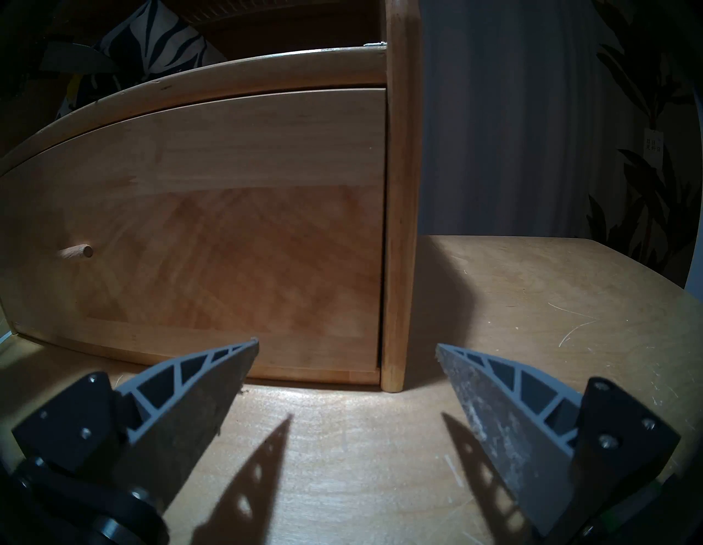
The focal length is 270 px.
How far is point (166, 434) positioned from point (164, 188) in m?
0.107

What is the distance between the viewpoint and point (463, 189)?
902 millimetres

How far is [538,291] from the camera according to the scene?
0.876ft

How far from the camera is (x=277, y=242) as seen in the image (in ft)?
0.401

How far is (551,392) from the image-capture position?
62 mm

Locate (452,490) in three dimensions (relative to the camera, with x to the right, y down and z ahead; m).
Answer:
(0.045, 0.094, 0.099)

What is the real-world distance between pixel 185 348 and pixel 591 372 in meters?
0.267

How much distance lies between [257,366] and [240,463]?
0.178 feet

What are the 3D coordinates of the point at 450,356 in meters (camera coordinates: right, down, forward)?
(0.039, 0.032, 0.098)

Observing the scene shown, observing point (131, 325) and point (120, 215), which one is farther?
point (131, 325)

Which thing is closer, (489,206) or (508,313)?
(508,313)

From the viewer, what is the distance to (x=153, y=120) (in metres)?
0.104

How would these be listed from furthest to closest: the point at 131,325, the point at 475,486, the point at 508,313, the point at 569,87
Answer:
1. the point at 569,87
2. the point at 508,313
3. the point at 131,325
4. the point at 475,486

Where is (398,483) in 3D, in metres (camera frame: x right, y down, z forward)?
(0.022, 0.092, 0.104)

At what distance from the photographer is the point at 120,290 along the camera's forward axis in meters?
0.142

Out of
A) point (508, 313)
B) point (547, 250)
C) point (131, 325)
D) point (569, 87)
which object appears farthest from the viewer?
point (569, 87)

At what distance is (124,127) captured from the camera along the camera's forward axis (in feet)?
0.346

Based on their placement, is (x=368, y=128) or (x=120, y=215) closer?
(x=368, y=128)

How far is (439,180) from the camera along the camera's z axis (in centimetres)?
89.5

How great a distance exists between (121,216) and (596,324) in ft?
1.173

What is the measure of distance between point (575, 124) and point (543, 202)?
320 millimetres

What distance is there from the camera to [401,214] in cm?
11.4

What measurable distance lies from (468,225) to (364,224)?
945 mm
